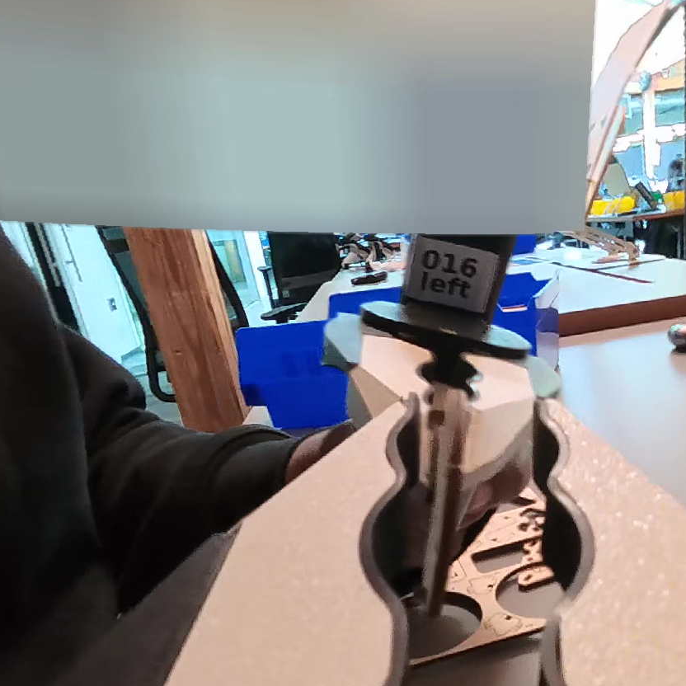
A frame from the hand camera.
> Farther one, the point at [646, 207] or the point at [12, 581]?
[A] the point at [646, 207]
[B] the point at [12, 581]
A
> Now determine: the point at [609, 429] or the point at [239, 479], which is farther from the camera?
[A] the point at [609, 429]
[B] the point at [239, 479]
A
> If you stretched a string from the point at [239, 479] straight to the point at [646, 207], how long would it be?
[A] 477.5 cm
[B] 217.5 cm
A
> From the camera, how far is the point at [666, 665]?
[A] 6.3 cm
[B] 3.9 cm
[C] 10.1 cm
A
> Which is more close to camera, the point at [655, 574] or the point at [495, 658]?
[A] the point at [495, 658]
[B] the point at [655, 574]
B
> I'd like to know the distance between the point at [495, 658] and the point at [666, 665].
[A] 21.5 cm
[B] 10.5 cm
A
